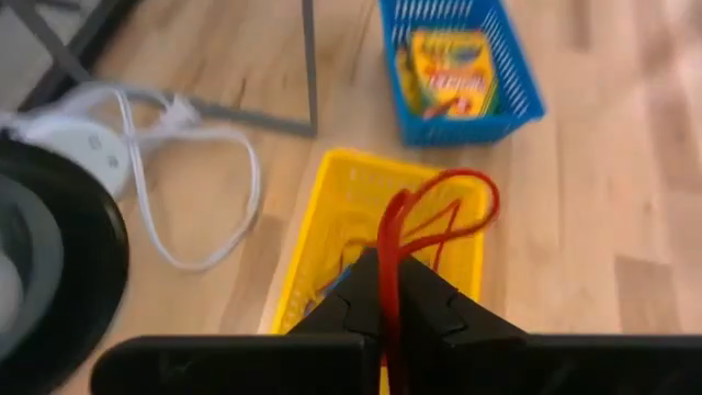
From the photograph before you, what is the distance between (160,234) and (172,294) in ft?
0.162

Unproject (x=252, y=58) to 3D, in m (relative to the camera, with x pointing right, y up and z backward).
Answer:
(-0.101, 0.142, -0.354)

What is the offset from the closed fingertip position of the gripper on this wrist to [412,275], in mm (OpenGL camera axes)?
(4, 1, 26)

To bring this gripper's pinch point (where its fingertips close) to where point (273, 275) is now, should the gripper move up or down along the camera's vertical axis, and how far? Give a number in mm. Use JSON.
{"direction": "down", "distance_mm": 37}

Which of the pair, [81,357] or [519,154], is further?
[519,154]

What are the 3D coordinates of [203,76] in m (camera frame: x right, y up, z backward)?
(-0.145, 0.121, -0.342)

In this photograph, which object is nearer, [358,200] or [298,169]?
[358,200]

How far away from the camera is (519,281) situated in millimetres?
275

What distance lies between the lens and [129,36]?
1.175 ft

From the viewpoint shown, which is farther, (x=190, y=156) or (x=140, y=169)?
(x=190, y=156)

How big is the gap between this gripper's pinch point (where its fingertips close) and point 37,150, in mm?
151

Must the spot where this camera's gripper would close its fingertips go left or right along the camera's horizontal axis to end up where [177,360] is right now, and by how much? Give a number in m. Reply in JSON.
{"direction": "left", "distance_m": 0.027}

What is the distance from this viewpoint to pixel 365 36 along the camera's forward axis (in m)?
0.374

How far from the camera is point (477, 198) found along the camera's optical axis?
0.242 meters

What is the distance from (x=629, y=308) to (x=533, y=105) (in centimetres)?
17.3

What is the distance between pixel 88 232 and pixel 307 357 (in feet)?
0.633

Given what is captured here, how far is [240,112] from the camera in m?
0.325

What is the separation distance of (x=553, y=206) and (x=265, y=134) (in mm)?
259

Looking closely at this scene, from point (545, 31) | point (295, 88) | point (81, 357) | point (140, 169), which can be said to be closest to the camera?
point (81, 357)

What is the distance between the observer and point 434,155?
0.318 metres

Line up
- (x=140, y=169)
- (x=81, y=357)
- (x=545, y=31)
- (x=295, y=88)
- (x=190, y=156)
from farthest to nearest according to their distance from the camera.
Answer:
(x=545, y=31), (x=295, y=88), (x=190, y=156), (x=140, y=169), (x=81, y=357)

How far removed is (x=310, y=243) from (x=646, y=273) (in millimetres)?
270

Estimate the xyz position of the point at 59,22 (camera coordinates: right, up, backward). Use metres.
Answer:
(-0.276, 0.168, -0.331)

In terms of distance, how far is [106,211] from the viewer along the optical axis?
0.173 meters

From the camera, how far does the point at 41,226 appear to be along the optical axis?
17.6 centimetres

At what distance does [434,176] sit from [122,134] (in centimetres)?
23.7

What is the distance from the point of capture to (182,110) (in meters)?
0.292
